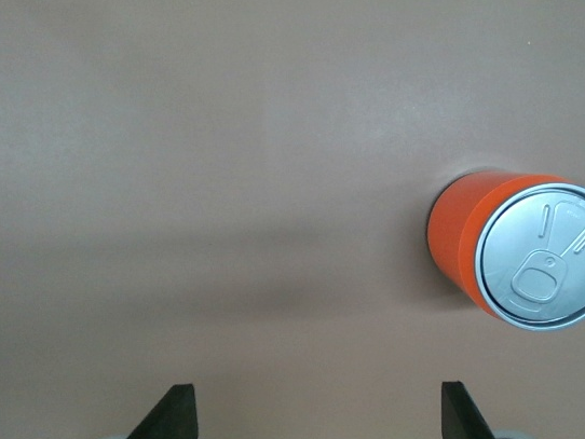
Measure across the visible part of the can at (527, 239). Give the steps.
True size ~ 16.7 cm
Edge pixels: (492, 314), (557, 176)
Size in pixels = sqrt((557 - 492)**2 + (314 - 176)**2) = 153 px
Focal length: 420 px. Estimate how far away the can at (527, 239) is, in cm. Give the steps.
Distance from the camera = focal length * true size / size in pixels = 420 * 16.7 / 153 = 45.8 cm
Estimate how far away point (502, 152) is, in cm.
62.8
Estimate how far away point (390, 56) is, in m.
0.601
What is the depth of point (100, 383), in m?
0.693
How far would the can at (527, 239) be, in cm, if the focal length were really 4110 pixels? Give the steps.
Distance from the camera = focal length * true size / size in pixels = 4110 * 16.7 / 153 = 448.6 cm
